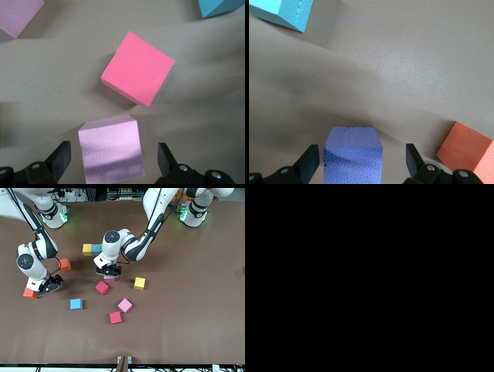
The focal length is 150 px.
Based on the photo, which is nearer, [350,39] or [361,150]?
[361,150]

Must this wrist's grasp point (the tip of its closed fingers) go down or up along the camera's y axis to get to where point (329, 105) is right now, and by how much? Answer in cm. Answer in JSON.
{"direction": "up", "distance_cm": 4.2}

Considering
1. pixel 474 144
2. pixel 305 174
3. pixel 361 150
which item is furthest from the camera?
pixel 474 144

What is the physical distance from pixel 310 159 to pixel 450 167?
0.566 feet

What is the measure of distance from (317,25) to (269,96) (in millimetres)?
109

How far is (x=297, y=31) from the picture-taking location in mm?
182

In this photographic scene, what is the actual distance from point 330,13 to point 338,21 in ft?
0.042

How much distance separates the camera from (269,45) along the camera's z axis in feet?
0.595

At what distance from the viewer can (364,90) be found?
0.198m

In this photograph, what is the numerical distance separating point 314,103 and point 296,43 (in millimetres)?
78

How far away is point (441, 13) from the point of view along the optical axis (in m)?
0.192

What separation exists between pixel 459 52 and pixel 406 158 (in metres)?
0.157

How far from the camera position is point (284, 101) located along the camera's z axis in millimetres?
192

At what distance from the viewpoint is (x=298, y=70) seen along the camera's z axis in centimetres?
18.8

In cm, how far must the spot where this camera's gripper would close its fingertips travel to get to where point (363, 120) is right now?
4.6

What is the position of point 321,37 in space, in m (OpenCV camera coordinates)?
(-0.063, -0.069, 0.185)

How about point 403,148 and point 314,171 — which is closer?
point 314,171

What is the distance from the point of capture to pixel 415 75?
20.1 cm

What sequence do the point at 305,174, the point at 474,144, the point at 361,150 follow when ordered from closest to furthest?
1. the point at 305,174
2. the point at 361,150
3. the point at 474,144

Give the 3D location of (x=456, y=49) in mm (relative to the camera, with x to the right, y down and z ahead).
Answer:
(114, -59, 200)

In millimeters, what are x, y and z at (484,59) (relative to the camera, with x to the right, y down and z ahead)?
(157, -47, 205)

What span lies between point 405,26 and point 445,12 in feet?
0.182

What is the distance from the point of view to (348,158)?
14.6 centimetres

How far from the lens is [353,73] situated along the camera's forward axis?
194 millimetres

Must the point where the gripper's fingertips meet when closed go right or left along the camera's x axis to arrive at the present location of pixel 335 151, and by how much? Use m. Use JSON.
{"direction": "left", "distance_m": 0.025}

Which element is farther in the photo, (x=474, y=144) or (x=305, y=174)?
(x=474, y=144)

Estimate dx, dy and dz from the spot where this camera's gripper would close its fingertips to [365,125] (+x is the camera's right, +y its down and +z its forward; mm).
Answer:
(1, -14, 41)
